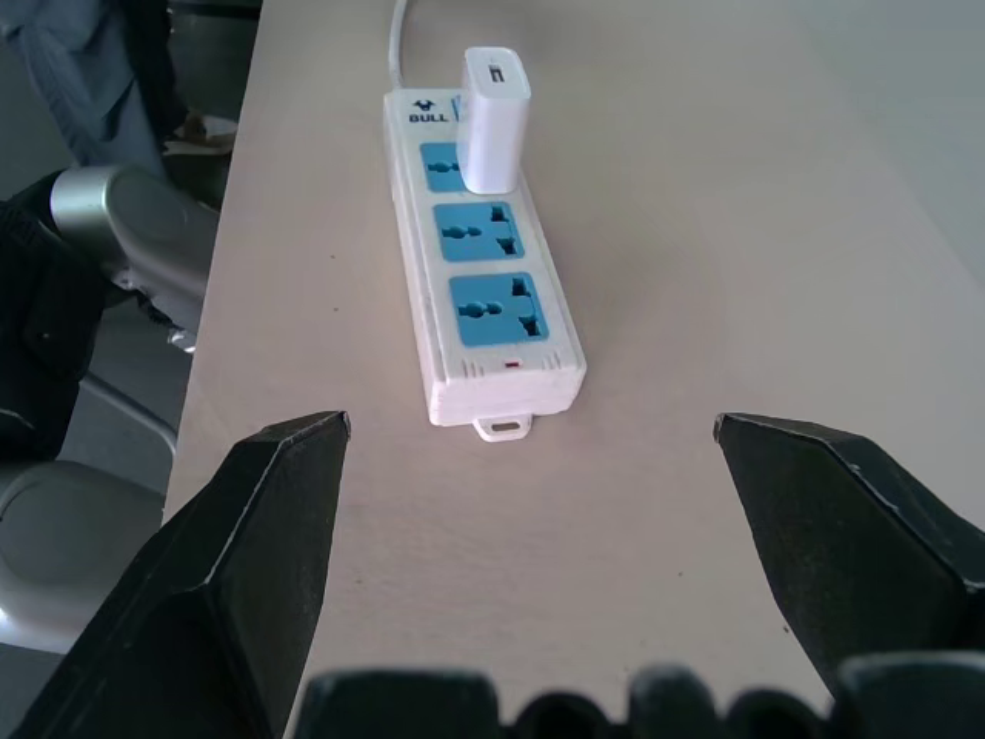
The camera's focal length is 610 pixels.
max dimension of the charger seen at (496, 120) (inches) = 2.3
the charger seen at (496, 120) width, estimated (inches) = 0.9
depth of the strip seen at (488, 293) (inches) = 9.2
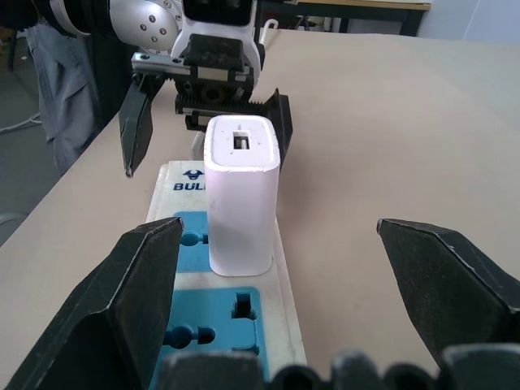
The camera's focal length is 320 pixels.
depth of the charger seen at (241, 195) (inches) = 4.3
